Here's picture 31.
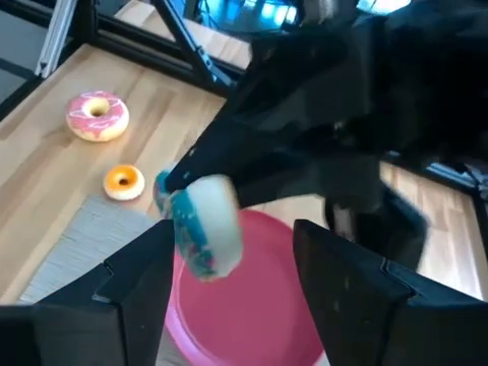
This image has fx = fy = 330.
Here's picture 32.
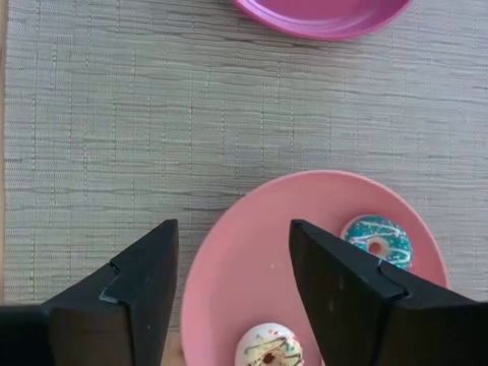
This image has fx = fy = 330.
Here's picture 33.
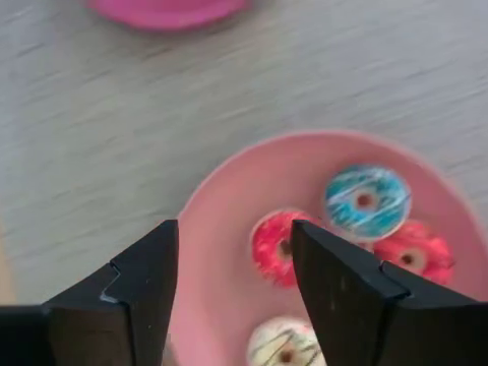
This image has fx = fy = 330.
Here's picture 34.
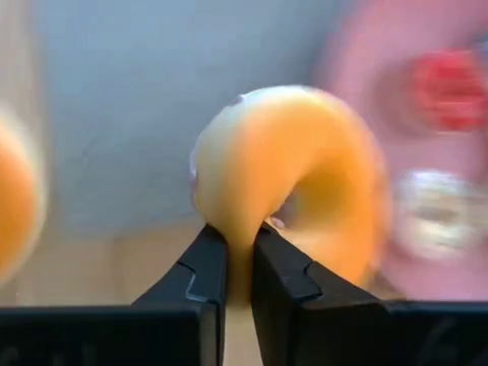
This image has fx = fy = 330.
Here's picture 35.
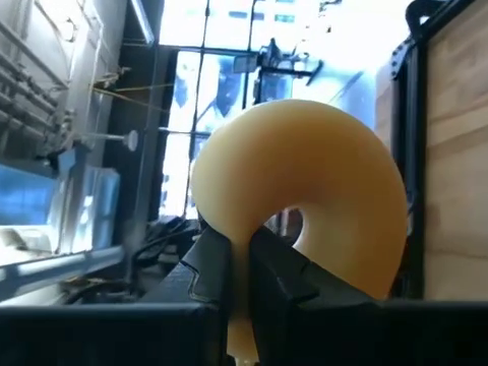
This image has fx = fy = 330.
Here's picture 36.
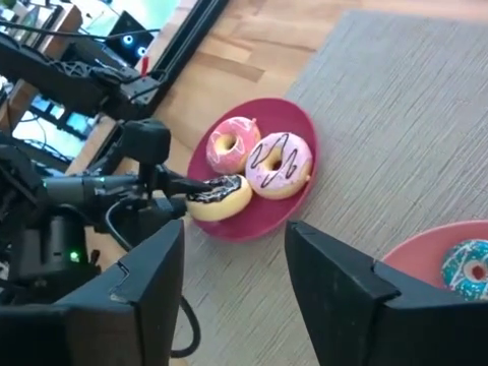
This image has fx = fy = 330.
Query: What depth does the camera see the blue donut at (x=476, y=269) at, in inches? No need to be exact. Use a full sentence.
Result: The estimated depth of the blue donut at (x=476, y=269) from the camera is 10 inches.
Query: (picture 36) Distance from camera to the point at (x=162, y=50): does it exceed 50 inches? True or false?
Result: False
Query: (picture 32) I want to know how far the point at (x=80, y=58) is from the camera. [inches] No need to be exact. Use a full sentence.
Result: The estimated depth of the point at (x=80, y=58) from the camera is 9 inches.
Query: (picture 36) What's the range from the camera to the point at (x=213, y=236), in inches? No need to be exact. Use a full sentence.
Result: The camera is separated from the point at (x=213, y=236) by 17 inches.
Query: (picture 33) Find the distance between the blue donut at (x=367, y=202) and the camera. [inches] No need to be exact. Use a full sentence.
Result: Measured from the camera, the blue donut at (x=367, y=202) is 8 inches away.
